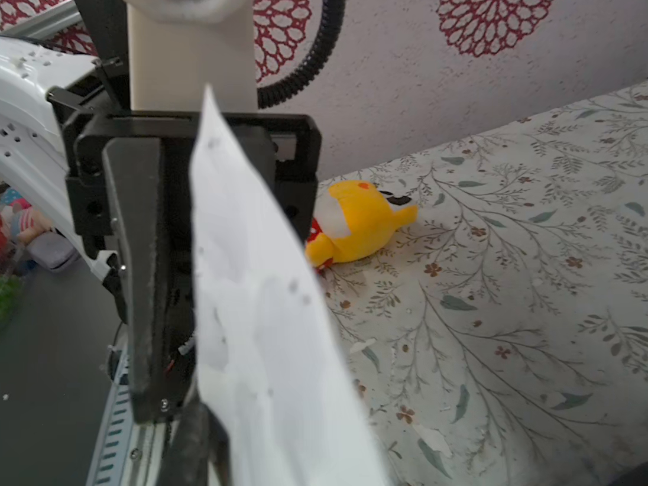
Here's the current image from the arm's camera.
(1) Based on this photo, what's the distance between the surface at (x=66, y=301) and the surface at (x=49, y=161)?
A) 34.7 centimeters
B) 62.3 centimeters
Solution: A)
(2) If I drew a straight line from the surface at (x=457, y=25) to the surface at (x=360, y=285), how long would it be?
A) 76.2 centimeters
B) 23.1 centimeters
C) 41.9 centimeters
D) 12.7 centimeters
Solution: C)
(3) Which is the more distant of the surface at (x=66, y=301) and the surface at (x=425, y=458)?
A) the surface at (x=425, y=458)
B) the surface at (x=66, y=301)
Solution: B)
(4) Compute the depth of the surface at (x=591, y=29) in camera coordinates.
A) 147.0 centimeters
B) 70.2 centimeters
C) 33.5 centimeters
D) 308.0 centimeters
Solution: B)
(5) So how far away from us is the surface at (x=49, y=161) in this picture?
A) 34.0 centimeters
B) 65.2 centimeters
Solution: A)
(6) Can you tell how far the surface at (x=360, y=285) is from the camera?
A) 104.7 centimeters
B) 72.9 centimeters
C) 50.7 centimeters
Solution: C)
